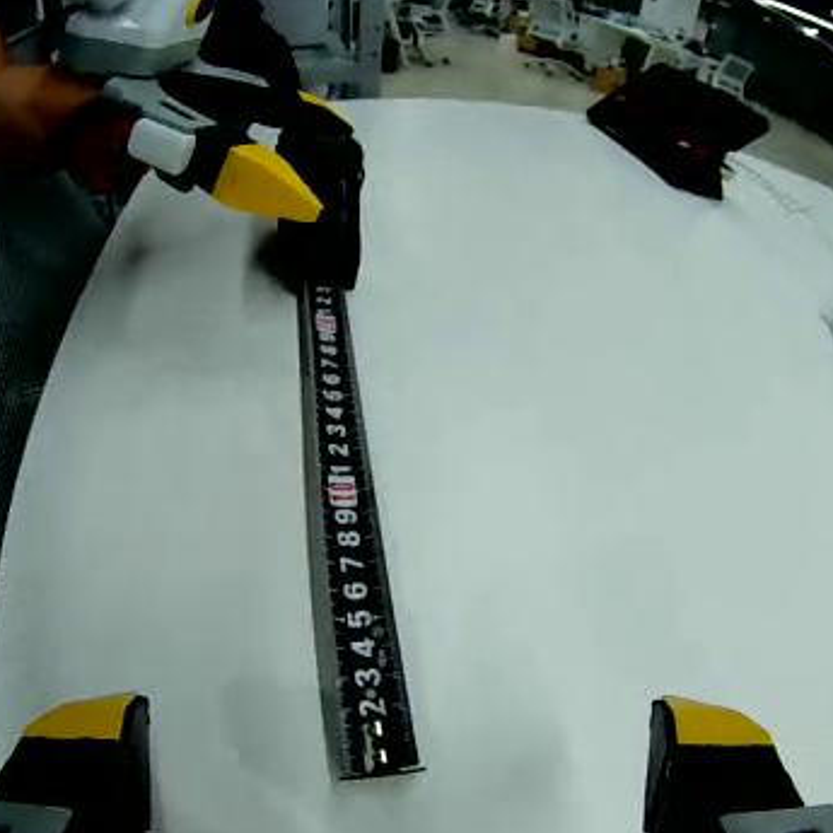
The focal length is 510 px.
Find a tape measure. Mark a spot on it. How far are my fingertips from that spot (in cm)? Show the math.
Where the fingertips would meet: at (413, 683), depth ≈ 12.5 cm
Tape measure: at (370, 718), depth ≈ 14.0 cm
Ahead = object depth - fingertip depth = 14.0 - 12.5 = 1.5 cm
Right of the fingertips ≈ -1.2 cm
Down from the fingertips ≈ 2.0 cm
Straight-line distance = √(ahead² + right² + down²) = √(1.5² + (-1.2)² + 2.0²) = 2.8 cm
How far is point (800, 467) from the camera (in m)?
0.214
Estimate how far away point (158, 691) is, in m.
0.150
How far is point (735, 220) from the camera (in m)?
0.369
